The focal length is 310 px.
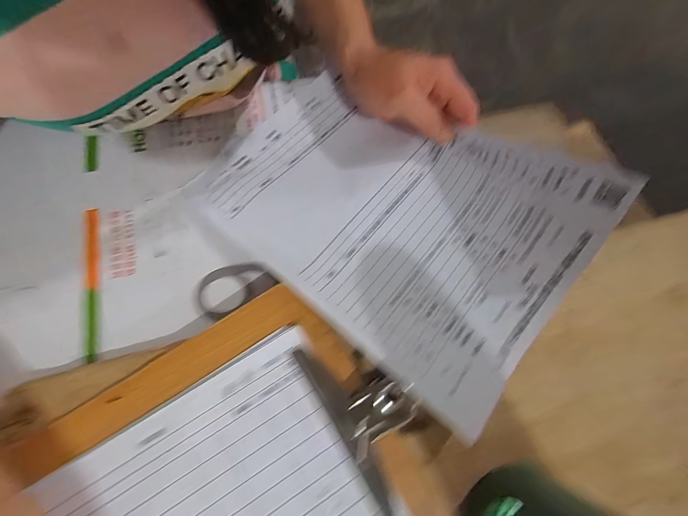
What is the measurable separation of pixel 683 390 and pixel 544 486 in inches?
5.22

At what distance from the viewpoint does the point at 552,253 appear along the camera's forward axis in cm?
21.7

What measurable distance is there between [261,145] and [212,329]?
0.173 m

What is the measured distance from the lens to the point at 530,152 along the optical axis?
0.227 metres

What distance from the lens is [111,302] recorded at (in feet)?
0.807

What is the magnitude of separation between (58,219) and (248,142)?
17.3cm

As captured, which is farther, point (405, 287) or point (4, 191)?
point (4, 191)

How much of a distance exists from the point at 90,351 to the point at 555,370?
353 millimetres

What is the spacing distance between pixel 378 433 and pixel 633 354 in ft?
0.651

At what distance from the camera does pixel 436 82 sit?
25.1 cm

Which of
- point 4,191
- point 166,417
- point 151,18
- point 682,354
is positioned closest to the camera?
point 151,18

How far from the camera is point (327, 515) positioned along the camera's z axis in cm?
19.3

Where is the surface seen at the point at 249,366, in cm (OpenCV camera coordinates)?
(-6.5, 7.5, 21.3)

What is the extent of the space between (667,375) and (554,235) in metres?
0.131

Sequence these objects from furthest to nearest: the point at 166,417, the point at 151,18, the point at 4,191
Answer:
1. the point at 4,191
2. the point at 166,417
3. the point at 151,18

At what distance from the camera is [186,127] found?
0.953 ft

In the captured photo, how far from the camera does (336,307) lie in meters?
0.227

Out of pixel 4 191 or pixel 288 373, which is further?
pixel 4 191

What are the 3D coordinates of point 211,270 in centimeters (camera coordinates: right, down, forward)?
(-11.0, 1.1, 25.6)

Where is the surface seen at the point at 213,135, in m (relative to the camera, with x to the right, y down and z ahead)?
(-0.122, -0.114, 0.289)

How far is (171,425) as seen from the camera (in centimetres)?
20.5

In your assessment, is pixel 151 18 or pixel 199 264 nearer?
pixel 151 18

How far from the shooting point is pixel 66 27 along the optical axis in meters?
0.153
